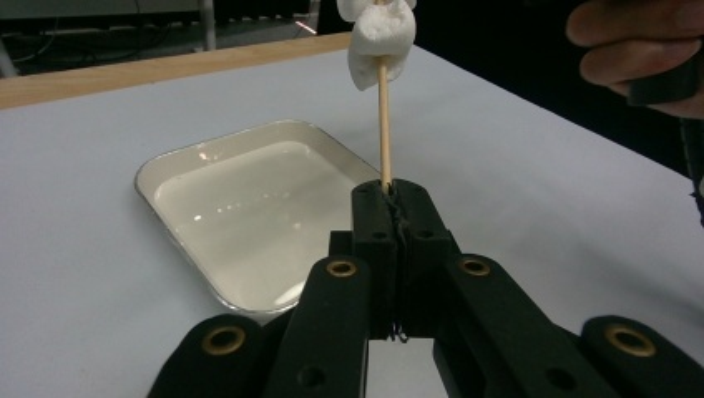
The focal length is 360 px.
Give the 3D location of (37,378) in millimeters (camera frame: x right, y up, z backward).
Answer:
(-138, -79, -157)

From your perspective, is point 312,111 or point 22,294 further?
point 312,111

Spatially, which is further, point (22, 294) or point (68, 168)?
point (68, 168)

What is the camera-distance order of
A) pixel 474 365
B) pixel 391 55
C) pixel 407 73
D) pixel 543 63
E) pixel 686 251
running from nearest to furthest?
pixel 474 365 < pixel 391 55 < pixel 686 251 < pixel 407 73 < pixel 543 63

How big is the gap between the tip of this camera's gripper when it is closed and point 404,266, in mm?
34

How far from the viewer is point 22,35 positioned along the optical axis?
148.9cm

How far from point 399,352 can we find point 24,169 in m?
0.273

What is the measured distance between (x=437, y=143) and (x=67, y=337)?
1.054ft

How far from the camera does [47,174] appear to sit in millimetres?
243

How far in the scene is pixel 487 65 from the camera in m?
0.845

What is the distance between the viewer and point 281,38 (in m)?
2.120

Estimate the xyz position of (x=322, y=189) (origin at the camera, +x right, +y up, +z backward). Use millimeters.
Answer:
(-23, 8, -280)

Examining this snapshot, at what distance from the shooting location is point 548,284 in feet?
0.830

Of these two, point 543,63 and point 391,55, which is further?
point 543,63

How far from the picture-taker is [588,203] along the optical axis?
33.8cm

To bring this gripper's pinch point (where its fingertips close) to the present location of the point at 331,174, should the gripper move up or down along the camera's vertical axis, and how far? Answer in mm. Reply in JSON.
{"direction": "up", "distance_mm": 28}

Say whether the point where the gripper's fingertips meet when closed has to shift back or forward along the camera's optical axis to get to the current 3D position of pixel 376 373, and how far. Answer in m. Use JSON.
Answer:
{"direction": "forward", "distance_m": 0.072}

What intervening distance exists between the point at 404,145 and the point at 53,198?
0.911 ft

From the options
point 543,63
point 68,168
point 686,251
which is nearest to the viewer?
point 68,168

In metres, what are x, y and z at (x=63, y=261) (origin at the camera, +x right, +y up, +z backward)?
(-0.161, -0.034, -0.199)

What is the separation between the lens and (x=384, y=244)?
0.258ft

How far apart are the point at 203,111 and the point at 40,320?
21.2 cm

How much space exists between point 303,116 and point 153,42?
6.027 ft

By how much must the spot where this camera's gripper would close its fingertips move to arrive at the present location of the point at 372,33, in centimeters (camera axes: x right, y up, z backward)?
(-0.2, 6.6, -1.3)

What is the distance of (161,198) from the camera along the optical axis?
24.5 cm

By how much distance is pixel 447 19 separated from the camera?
89.7cm

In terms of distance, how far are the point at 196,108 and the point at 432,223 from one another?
31.3 cm
